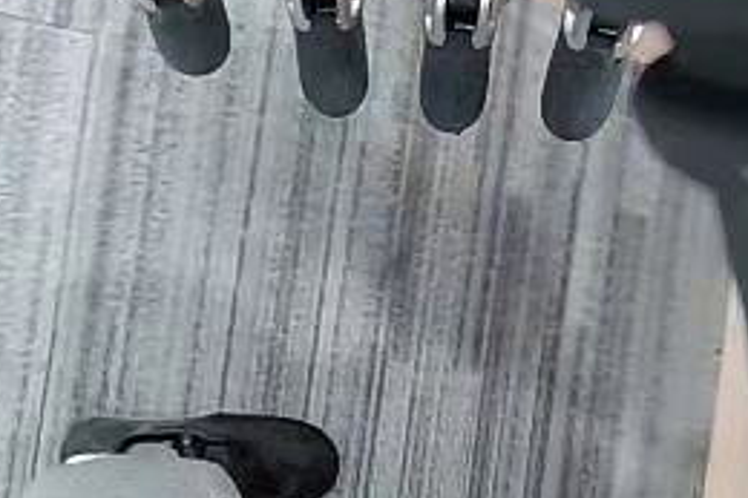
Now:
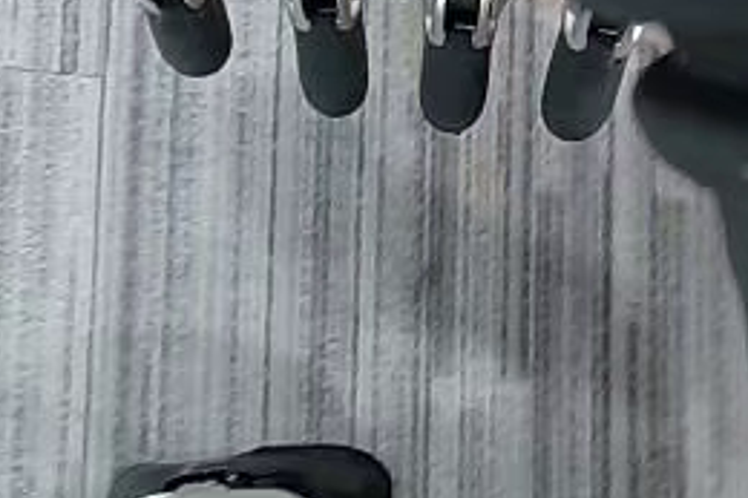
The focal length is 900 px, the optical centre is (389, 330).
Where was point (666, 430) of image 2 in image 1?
[600, 431]
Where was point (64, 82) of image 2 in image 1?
[57, 34]
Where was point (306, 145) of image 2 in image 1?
[290, 125]
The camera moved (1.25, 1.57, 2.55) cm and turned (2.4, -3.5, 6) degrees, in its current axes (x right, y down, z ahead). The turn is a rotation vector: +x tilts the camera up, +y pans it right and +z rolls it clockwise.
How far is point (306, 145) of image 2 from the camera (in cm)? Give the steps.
Match in image 1: (290, 125)
Lens distortion: small
Without the rotation = (290, 125) rotated by (-2.4, 3.5, -6) degrees = (327, 174)
Shift in y = 174 - 145 = 29 px
Pixels from centre = 174 - 330 = -156 px
Depth = (focal length × move down - pixels from centre × move ahead) / shift = (900 × 1.57 - (-156) × 2.55) / 29 = (1413 - (-397.8)) / 29 = 1810.8 / 29 = 62.4 cm
